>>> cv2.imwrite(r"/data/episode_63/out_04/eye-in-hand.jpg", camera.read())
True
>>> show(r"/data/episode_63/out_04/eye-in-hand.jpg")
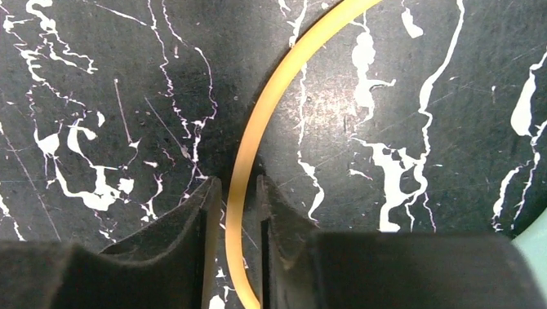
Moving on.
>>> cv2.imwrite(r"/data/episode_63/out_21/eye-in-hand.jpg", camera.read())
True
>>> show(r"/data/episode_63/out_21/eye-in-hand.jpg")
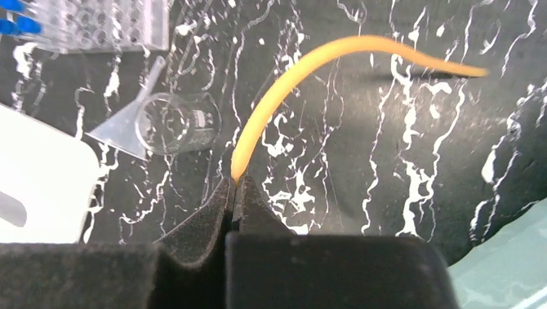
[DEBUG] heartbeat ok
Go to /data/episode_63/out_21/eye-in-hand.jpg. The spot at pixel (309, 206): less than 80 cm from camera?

Yes.

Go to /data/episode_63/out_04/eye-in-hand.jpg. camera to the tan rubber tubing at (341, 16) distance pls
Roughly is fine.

12 cm.

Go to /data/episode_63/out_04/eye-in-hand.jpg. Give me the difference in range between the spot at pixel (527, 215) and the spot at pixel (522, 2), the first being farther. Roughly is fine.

5 cm.

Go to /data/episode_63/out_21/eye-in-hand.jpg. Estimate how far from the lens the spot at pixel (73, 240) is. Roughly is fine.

39 cm.

